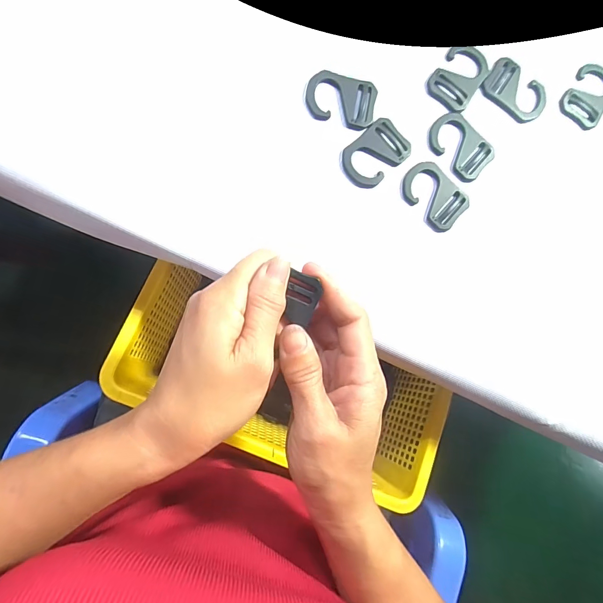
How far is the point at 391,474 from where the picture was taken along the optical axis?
0.366 metres

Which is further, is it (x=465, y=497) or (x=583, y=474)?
(x=465, y=497)

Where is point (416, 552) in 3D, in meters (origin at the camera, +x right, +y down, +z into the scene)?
(0.133, 0.291, 0.426)

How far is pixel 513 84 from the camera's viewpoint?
277mm

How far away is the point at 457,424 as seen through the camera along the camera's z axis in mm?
1467

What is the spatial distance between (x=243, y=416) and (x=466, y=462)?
156.2 centimetres

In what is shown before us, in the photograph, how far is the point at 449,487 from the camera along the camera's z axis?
150.6 cm

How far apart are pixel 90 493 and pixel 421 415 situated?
29.3cm

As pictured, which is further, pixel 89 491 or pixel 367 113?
pixel 367 113

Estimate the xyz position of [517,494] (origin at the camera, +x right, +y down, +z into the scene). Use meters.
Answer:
(0.778, 0.695, 1.324)

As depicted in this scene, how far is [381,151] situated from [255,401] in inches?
7.65

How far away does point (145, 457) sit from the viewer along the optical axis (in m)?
0.173

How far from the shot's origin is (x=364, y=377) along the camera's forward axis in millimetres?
194

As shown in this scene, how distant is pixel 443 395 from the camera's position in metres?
0.353

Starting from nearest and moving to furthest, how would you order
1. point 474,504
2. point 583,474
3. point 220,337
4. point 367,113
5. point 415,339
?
point 220,337
point 367,113
point 583,474
point 474,504
point 415,339

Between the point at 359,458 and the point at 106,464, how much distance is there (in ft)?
0.404

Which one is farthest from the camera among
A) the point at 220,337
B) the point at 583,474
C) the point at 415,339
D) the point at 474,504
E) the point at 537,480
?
the point at 415,339

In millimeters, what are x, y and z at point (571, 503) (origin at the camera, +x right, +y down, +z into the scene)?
(880, 656, 1194)

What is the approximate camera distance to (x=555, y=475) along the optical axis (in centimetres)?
119.1

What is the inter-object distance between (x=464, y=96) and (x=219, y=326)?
0.814 feet

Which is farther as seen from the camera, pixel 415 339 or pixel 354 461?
pixel 415 339

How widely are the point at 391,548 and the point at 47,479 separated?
0.187m

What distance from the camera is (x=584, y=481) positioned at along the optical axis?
1132 millimetres
